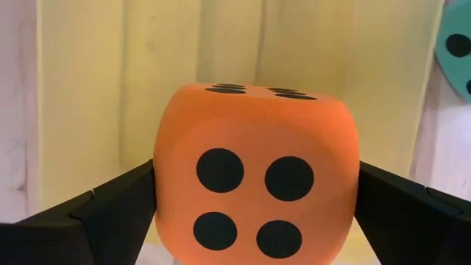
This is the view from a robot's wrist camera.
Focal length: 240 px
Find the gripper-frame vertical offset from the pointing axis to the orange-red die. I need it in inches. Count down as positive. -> -0.7
